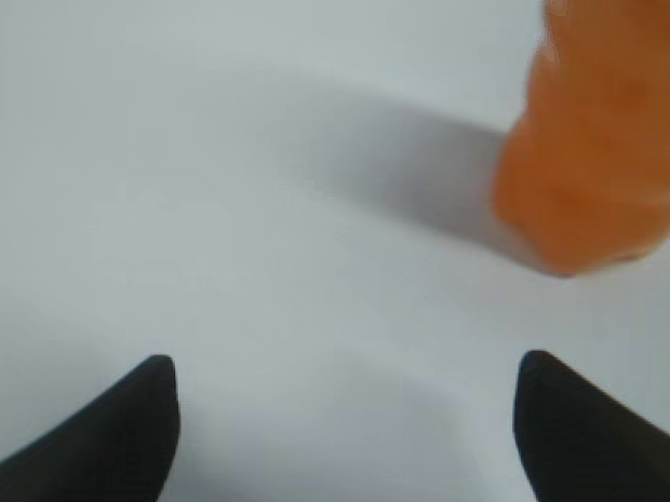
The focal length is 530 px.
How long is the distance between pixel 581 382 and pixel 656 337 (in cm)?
9.1

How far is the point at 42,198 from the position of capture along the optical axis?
0.227m

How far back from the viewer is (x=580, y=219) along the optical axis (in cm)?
17.2

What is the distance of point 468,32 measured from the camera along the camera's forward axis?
250 millimetres

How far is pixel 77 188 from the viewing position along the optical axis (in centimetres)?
22.7

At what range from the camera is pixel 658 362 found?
170 mm

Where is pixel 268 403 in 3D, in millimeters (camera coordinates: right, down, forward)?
(-22, 50, 177)

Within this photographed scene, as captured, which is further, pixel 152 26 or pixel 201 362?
pixel 152 26

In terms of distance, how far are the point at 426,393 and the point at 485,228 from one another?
0.066 m

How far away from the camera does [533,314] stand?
0.594ft

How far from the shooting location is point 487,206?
204 millimetres

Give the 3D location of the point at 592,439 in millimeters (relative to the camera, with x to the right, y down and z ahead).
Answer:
(42, 31, 89)

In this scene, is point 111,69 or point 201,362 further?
point 111,69

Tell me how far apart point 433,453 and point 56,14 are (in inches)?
11.27

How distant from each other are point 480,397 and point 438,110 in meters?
0.122

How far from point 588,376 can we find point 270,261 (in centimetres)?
11.4

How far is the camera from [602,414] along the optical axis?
91 millimetres

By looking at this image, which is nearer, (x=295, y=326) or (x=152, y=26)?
(x=295, y=326)

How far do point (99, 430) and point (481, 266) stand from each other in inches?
5.52

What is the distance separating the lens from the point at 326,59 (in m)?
0.248

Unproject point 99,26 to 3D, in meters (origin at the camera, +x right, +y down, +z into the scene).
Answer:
(-0.122, -0.117, 0.276)
